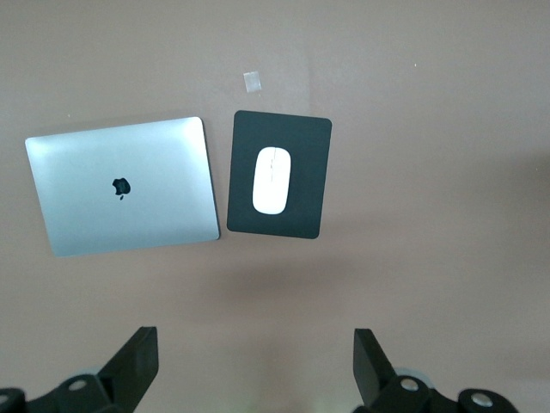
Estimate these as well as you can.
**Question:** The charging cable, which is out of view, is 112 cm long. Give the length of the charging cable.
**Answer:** The charging cable is 112 cm long.

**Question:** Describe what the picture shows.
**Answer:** A closed silver laptop lies beside a white mouse on a dark mouse pad on a plain beige surface, with black gripper fingers at the bottom edge.

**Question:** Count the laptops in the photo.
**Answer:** There is one laptop.

**Question:** Is the mouse at pixel column 271, row 180 more than 0.08 m in width? Answer in JSON.
**Answer:** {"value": false}

**Question:** How far does the mouse at pixel column 271, row 180 extend at its longest? Use meters. No need to be exact. Answer in JSON.
**Answer:** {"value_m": 0.11}

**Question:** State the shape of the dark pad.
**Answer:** Rectangle with rounded corners

**Question:** Compute the norm of the vector from the thing at pixel column 429, row 87 to the mouse at pixel column 271, row 180. Use meters. No need to be exact. Answer in JSON.
**Answer:** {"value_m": 0.30}

